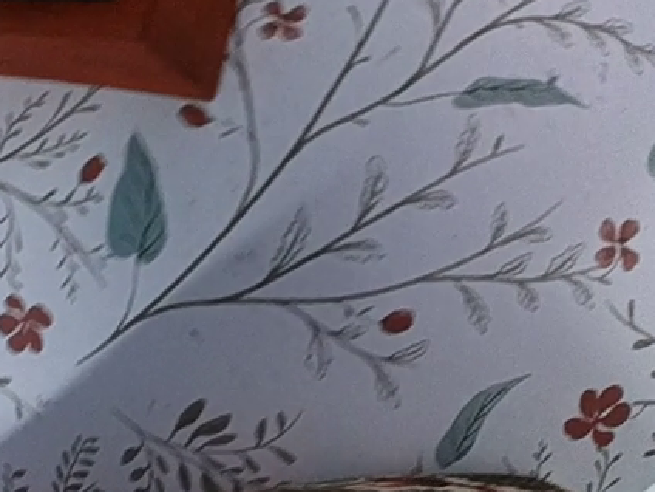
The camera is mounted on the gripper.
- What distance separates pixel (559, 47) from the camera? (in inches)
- 4.8 in
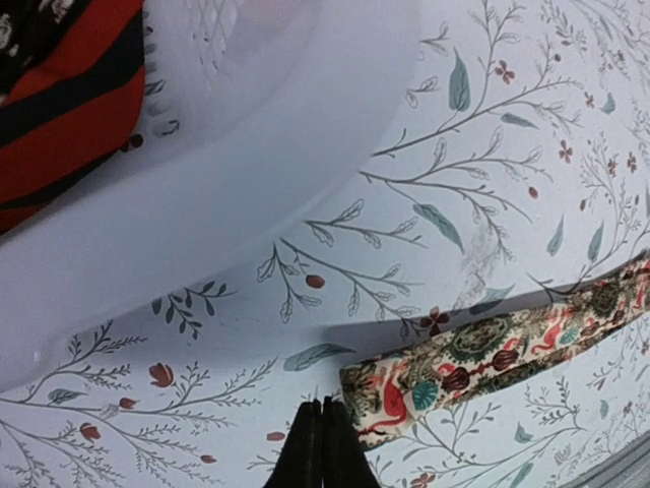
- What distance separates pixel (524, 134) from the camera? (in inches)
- 6.4 in
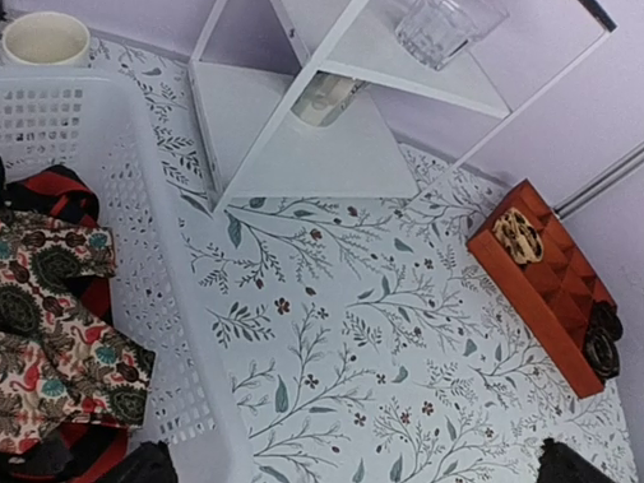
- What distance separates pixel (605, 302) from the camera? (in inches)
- 27.1 in
